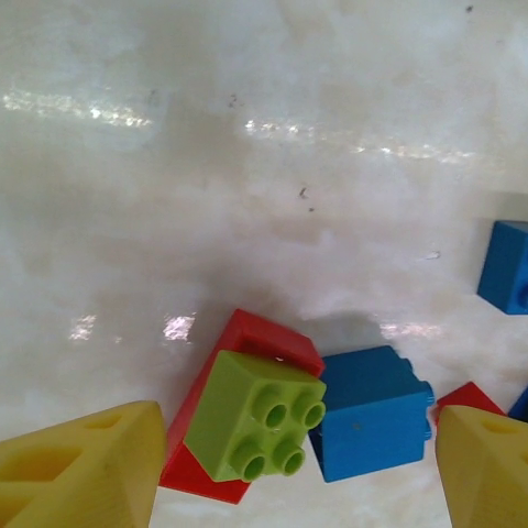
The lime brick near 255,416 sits three centimetres from the gripper's fingertips.
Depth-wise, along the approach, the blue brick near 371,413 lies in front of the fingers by four centimetres.
